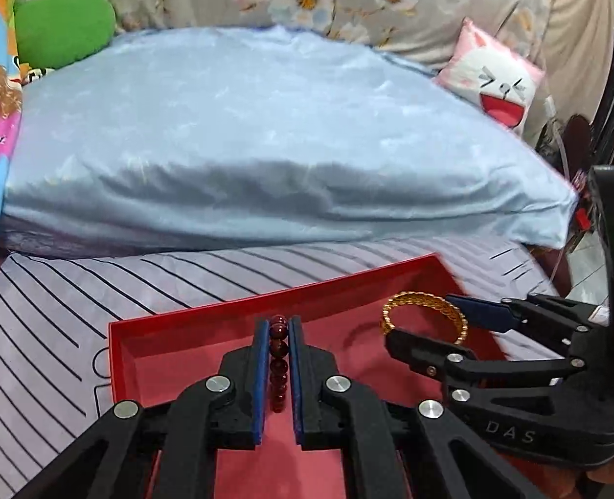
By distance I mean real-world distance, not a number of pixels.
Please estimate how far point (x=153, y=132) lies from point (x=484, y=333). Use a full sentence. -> The distance of point (x=153, y=132) from point (x=484, y=333) is about 14.8 in.
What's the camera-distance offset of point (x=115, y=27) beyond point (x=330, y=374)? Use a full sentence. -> Depth-wise, point (x=115, y=27) exceeds point (x=330, y=374) by 20.4 in.
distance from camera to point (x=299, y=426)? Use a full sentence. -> In camera coordinates, point (x=299, y=426) has a depth of 2.6 in.
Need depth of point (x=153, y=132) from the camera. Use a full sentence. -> Point (x=153, y=132) sits 11.4 in from the camera.
